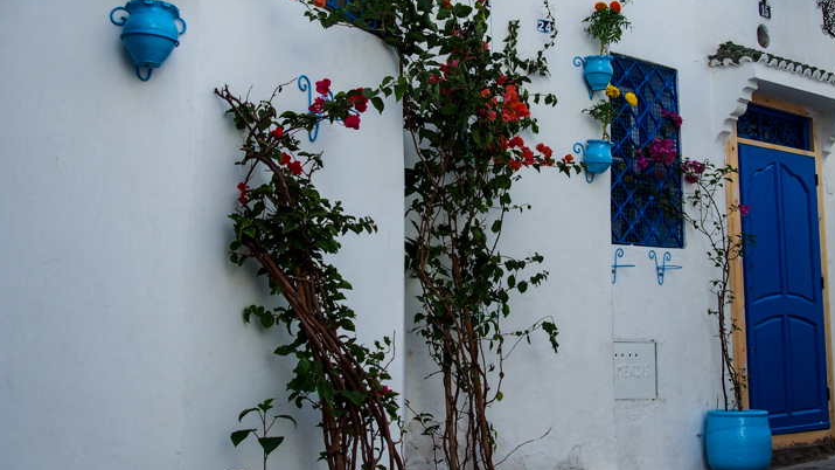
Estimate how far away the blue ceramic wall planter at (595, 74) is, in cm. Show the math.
Edge pixels: (589, 55), (589, 99)
Real span ≈ 26.1 cm
Apparent span = 99 - 55 = 44 px
Focal length ≈ 860 px
Distance = focal length × real span / apparent span = 860 × 26.1 / 44 = 510.1 cm
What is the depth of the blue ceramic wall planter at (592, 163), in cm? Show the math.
Edge pixels: (589, 139), (589, 182)
Real span ≈ 25.1 cm
Apparent span = 182 - 139 = 43 px
Distance = focal length × real span / apparent span = 860 × 25.1 / 43 = 502.0 cm
